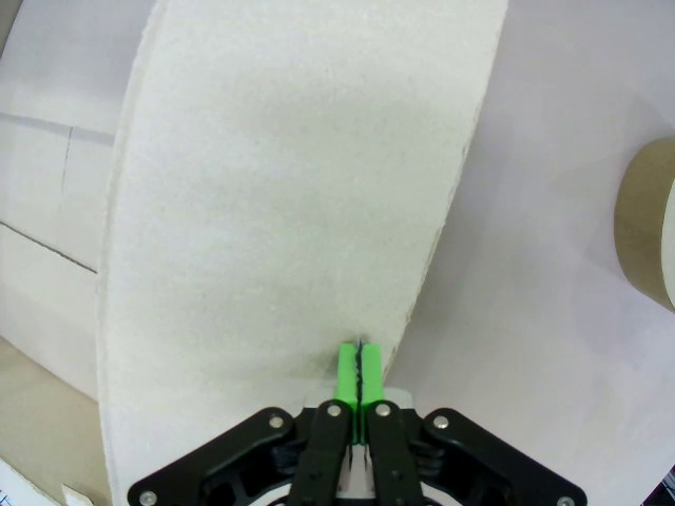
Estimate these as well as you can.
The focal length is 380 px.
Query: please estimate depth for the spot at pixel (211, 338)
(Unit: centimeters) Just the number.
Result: 12.2
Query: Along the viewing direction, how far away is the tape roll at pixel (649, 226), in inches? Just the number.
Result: 5.9
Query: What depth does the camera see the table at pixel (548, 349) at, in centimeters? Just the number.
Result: 21.2
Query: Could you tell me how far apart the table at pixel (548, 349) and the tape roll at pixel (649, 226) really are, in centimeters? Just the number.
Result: 10.1
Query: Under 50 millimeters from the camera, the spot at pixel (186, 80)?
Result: no
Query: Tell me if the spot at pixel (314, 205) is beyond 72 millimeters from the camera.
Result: yes
